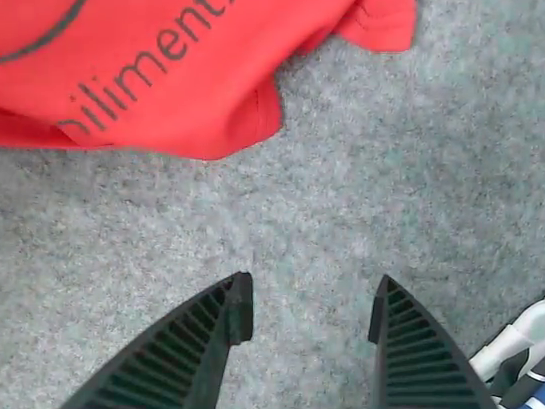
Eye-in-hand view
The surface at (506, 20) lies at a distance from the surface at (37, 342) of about 29.0 cm.
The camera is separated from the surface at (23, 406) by 24.2 cm.
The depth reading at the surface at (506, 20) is 22.5 cm.
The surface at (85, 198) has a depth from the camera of 22.7 cm.
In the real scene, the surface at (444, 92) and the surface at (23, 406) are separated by 27.6 cm, point to point.
